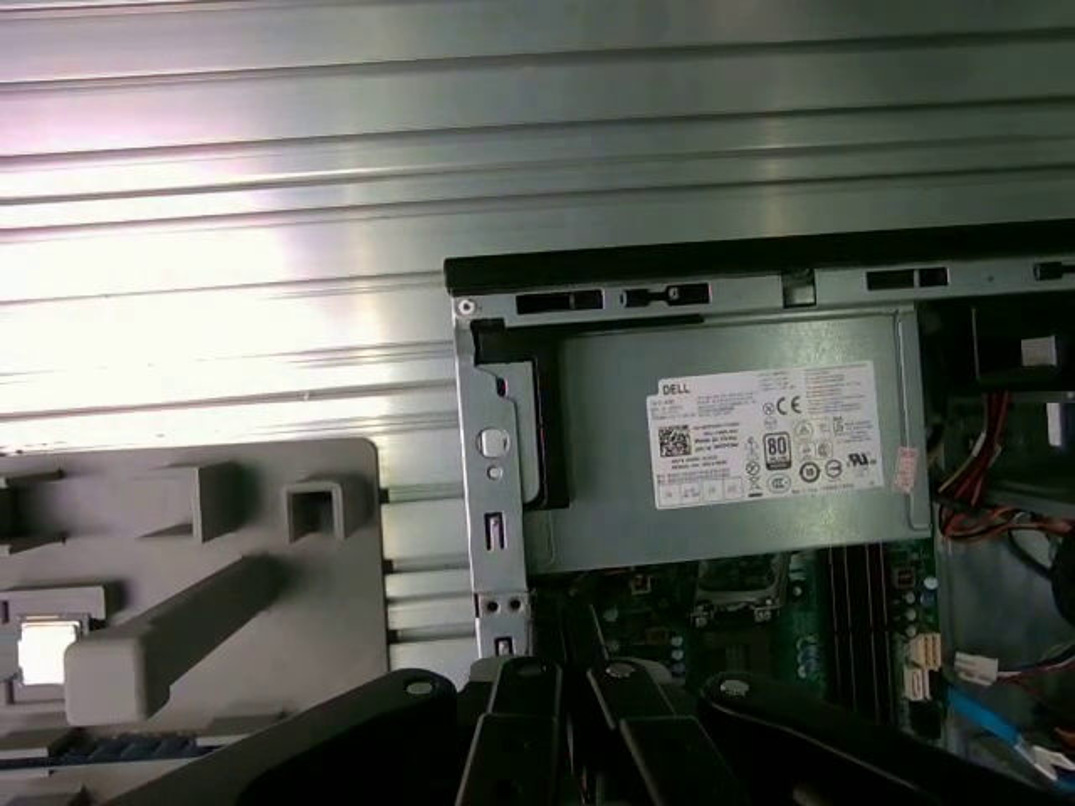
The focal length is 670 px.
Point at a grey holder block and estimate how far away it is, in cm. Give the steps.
Position in the image: (214, 482)
Edge pixels: (190, 467), (193, 539)
Apparent size = sqrt((193 - 190)^2 + (539 - 467)^2) = 72 px
Real size ≈ 3.6 cm
Depth = focal length * real size / apparent size = 670 * 3.6 / 72 = 33.5 cm
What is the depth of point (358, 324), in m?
0.37
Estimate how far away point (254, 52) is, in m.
0.37
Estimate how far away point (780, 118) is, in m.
0.38
